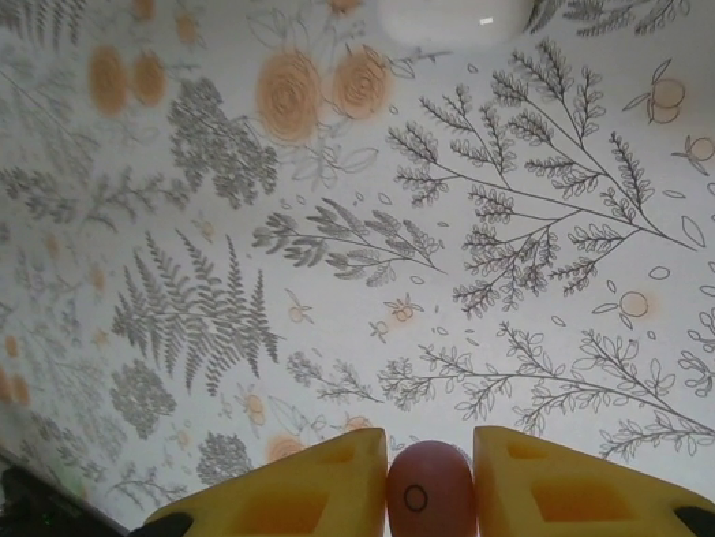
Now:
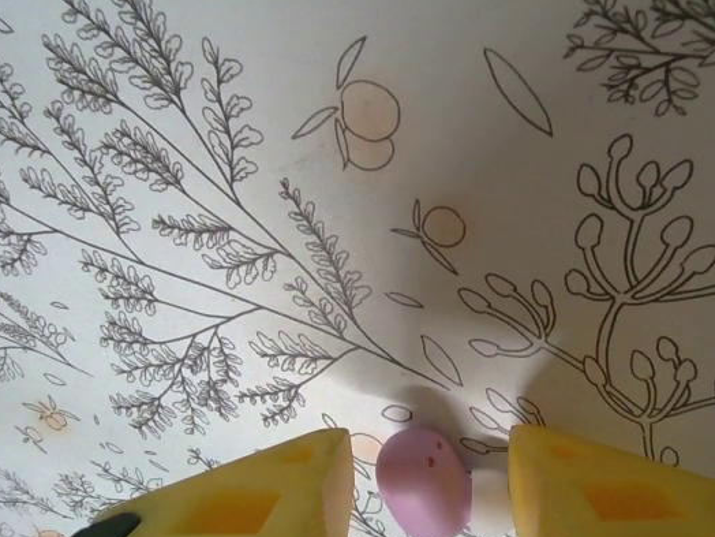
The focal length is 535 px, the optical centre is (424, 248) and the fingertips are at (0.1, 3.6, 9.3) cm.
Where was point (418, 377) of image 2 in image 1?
[677, 245]
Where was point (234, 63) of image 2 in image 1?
[597, 76]
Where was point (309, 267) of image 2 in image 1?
[618, 180]
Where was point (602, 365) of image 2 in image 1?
out of view
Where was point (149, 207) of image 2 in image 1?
[526, 155]
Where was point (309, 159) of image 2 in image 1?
[629, 120]
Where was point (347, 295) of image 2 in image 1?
[639, 195]
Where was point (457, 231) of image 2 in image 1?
[710, 150]
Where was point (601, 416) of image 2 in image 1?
out of view
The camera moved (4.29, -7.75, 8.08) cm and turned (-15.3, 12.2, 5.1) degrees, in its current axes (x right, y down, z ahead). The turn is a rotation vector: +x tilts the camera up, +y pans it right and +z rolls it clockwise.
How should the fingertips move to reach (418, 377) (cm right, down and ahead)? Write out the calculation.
Match in image 1: (677, 245)
Lens distortion: small
Corrected for the turn = (677, 245) rotated by (15.3, -12.2, -5.1) degrees = (548, 87)
Disparity in y = 87 - 377 = -290 px
Pixels from centre = 87 - 248 = -161 px
Depth = (focal length · move down - pixels from centre · move ahead) / disparity = (535 · (-7.75) - (-161) · 8.08) / (-290) = (-4146.25 - (-1300.88)) / (-290) = -2845.37 / (-290) = 9.8 cm
Right of the camera = (x - centre x) · depth / focal length = (418 - 424) · 9.8 / 535 = -0.1 cm
Down from the camera = (y - centre y) · depth / focal length = (377 - 248) · 9.8 / 535 = 2.4 cm
Offset = (right, down, depth) - fingertips = (-0.1, 2.4, 9.8) - (0.1, 3.6, 9.3) = (-0.2, -1.2, 0.5) cm
Between the fingers? maybe
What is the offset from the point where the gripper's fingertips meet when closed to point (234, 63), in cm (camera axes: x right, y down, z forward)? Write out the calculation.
Match in image 1: (597, 76)
Lens distortion: small
Corrected for the turn = (597, 76) rotated by (15.3, -12.2, -5.1) degrees = (468, -100)
Disparity in x = 468 - 234 = 234 px
Pixels from centre = 468 - 424 = 44 px
Depth = (focal length · move right - pixels from centre · move ahead) / disparity = (535 · 4.29 - 44 · 8.08) / 234 = (2295.15 - 355.52) / 234 = 1939.63 / 234 = 8.3 cm
Right of the camera = (x - centre x) · depth / focal length = (234 - 424) · 8.3 / 535 = -2.9 cm
Down from the camera = (y - centre y) · depth / focal length = (63 - 248) · 8.3 / 535 = -2.9 cm
Offset = (right, down, depth) - fingertips = (-2.9, -2.9, 8.3) - (0.1, 3.6, 9.3) = (-3.0, -6.5, -1.0) cm
Between the fingers? no
